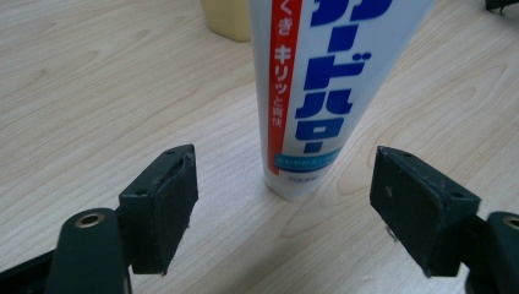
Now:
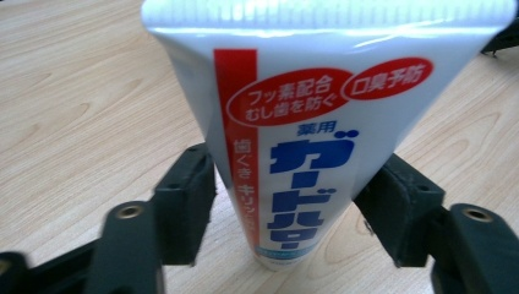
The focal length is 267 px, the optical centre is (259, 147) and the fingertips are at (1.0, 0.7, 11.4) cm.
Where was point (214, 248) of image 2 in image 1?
[227, 181]
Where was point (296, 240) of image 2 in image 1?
[321, 138]
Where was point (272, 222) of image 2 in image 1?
[301, 107]
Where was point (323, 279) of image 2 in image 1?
[337, 208]
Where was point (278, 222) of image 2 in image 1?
[307, 107]
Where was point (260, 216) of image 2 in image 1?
[290, 97]
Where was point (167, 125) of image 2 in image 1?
[177, 71]
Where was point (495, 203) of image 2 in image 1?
[501, 144]
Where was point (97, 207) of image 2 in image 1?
[109, 144]
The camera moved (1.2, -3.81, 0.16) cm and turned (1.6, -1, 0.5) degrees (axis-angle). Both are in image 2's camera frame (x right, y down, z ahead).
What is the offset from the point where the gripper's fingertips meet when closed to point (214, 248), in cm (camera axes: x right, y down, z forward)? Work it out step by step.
Same point in image 1: (227, 181)
Lens distortion: small
With the camera's turn undone = (227, 181) rotated by (-1.6, 1, -0.5) degrees = (232, 189)
Disparity in y = 189 - 248 = -59 px
Pixels from centre = 189 - 147 = 42 px
Depth = (focal length * move down - pixels from centre * move ahead) / disparity = (267 * (-3.81) - 42 * 0.16) / (-59) = (-1017.27 - 6.72) / (-59) = -1023.99 / (-59) = 17.4 cm
Right of the camera = (x - centre x) * depth / focal length = (214 - 259) * 17.4 / 267 = -2.9 cm
Down from the camera = (y - centre y) * depth / focal length = (248 - 147) * 17.4 / 267 = 6.6 cm
Offset = (right, down, depth) - fingertips = (-2.9, 6.6, 17.4) - (1.0, 0.7, 11.4) = (-3.9, 5.9, 6.0) cm
If I closed now, would that point be between the fingertips? no
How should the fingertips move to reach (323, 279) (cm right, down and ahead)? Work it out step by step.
Same point in image 1: (337, 208)
Lens distortion: small
With the camera's turn undone = (337, 208) rotated by (-1.6, 1, -0.5) degrees = (343, 216)
Disparity in y = 216 - 279 = -63 px
Pixels from centre = 216 - 147 = 69 px
Depth = (focal length * move down - pixels from centre * move ahead) / disparity = (267 * (-3.81) - 69 * 0.16) / (-63) = (-1017.27 - 11.04) / (-63) = -1028.31 / (-63) = 16.3 cm
Right of the camera = (x - centre x) * depth / focal length = (323 - 259) * 16.3 / 267 = 3.9 cm
Down from the camera = (y - centre y) * depth / focal length = (279 - 147) * 16.3 / 267 = 8.1 cm
Offset = (right, down, depth) - fingertips = (3.9, 8.1, 16.3) - (1.0, 0.7, 11.4) = (2.9, 7.4, 4.9) cm
If I closed now, would that point be between the fingertips? no
